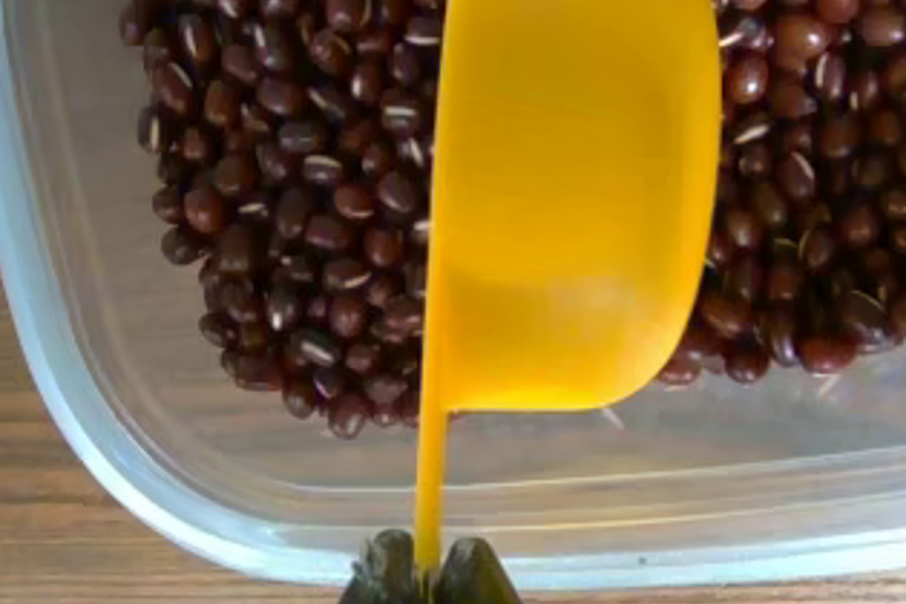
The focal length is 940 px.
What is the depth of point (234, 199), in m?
0.143
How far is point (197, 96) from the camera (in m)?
0.143
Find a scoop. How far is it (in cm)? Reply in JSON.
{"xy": [576, 151], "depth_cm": 10.2}
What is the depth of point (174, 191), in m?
0.146
